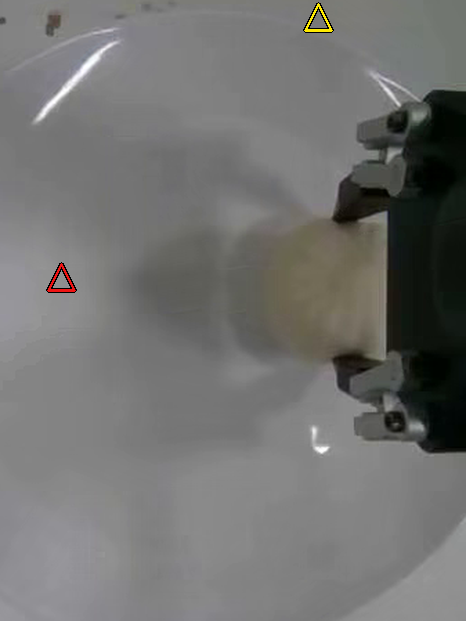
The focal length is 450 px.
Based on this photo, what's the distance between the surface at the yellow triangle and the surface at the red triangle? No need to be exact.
roughly 21 cm
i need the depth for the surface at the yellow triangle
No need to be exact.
roughly 27 cm
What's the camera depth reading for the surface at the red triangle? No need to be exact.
roughly 24 cm
